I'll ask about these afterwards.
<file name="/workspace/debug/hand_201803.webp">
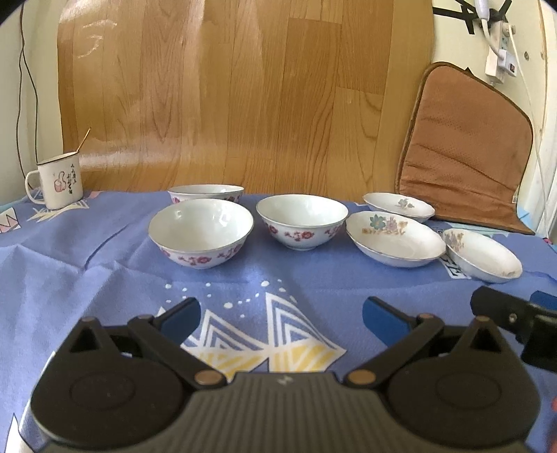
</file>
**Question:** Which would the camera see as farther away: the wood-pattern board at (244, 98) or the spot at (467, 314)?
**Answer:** the wood-pattern board at (244, 98)

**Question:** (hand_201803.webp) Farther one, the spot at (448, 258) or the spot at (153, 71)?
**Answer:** the spot at (153, 71)

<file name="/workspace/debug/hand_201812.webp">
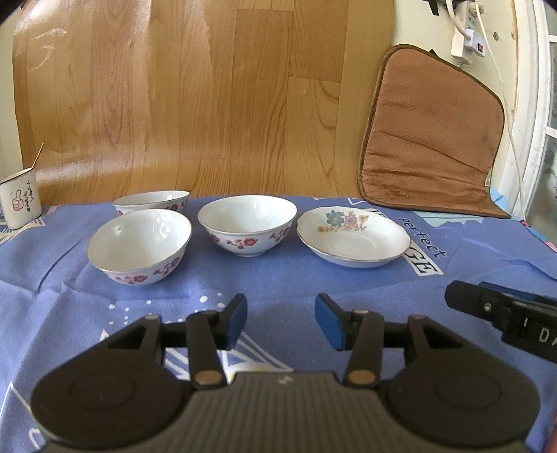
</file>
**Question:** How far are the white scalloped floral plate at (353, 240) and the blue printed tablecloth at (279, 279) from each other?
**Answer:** roughly 10.2 centimeters

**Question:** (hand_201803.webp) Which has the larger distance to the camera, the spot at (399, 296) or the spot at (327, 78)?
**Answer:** the spot at (327, 78)

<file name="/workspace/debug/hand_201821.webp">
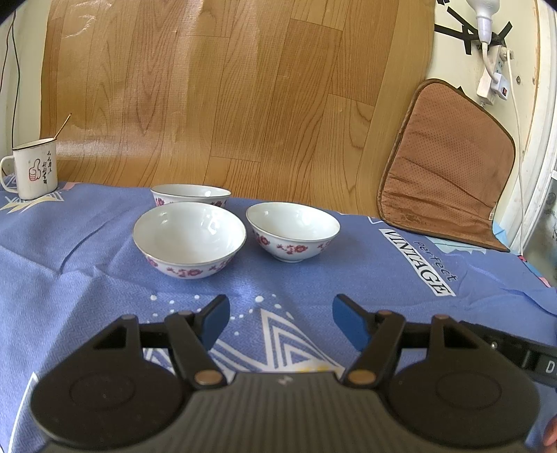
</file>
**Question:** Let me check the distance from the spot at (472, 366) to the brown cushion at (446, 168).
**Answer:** roughly 50.7 centimeters

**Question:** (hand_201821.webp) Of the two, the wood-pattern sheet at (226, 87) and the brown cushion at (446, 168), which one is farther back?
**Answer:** the brown cushion

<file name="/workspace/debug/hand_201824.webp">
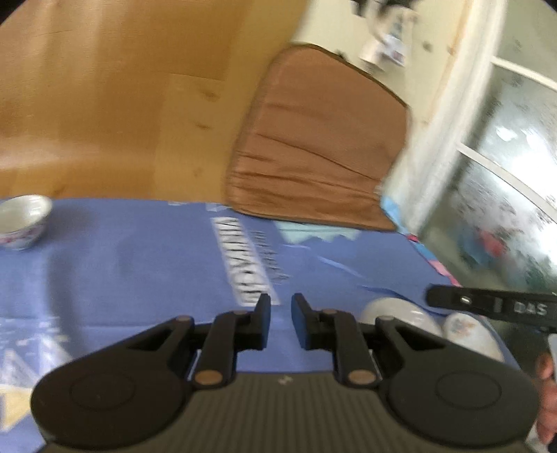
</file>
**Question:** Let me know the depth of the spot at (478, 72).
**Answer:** roughly 40.9 centimeters

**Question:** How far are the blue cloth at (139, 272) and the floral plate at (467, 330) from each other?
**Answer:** roughly 39.3 centimeters

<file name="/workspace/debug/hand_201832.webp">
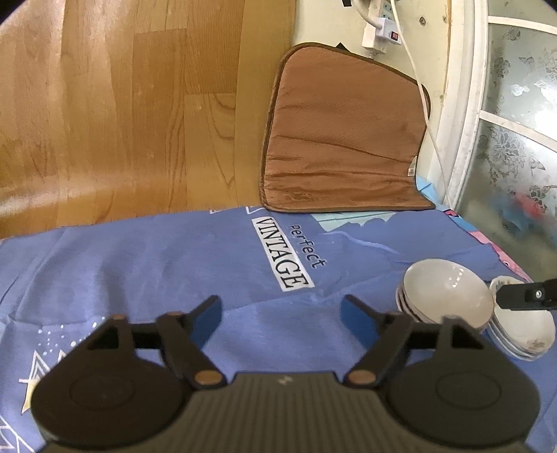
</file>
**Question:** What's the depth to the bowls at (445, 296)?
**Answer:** roughly 20.2 centimeters

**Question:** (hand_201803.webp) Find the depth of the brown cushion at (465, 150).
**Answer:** roughly 40.2 centimeters

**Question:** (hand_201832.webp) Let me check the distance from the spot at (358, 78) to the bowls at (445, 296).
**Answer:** roughly 40.1 centimeters

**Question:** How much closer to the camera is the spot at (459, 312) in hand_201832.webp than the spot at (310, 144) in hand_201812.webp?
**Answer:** 23.8 centimeters

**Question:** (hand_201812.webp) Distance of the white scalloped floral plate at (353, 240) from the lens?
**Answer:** roughly 27.0 centimeters

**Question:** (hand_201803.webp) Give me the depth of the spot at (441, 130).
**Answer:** roughly 39.1 centimeters

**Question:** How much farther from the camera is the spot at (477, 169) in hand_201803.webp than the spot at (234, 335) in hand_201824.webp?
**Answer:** 33.5 centimeters

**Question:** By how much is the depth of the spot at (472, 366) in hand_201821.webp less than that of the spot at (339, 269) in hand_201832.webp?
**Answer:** 23.5 centimeters

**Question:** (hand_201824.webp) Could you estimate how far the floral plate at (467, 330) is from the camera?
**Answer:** roughly 26.1 centimeters

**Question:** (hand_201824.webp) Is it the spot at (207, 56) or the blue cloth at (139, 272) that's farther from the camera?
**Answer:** the spot at (207, 56)

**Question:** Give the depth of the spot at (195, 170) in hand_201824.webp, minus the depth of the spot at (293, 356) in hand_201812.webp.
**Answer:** 26.3 centimeters

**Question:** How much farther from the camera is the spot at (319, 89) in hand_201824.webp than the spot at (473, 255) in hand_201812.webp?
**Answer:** 13.4 centimeters

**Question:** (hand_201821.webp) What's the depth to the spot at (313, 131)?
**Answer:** roughly 41.4 centimeters

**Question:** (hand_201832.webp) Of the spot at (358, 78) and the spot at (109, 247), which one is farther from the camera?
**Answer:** the spot at (358, 78)

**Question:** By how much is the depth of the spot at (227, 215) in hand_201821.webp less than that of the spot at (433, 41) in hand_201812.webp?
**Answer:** 10.0 centimeters

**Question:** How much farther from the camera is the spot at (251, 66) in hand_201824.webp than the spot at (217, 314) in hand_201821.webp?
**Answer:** 23.0 centimeters

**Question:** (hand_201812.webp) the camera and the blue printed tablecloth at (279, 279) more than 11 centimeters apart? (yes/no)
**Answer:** yes

